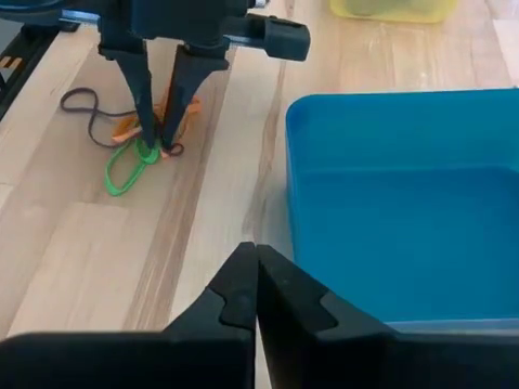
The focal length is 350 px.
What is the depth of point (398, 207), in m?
0.239
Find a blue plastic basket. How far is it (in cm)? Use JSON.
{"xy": [429, 172], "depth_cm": 25.2}
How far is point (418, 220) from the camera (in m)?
0.233
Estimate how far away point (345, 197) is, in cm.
24.4
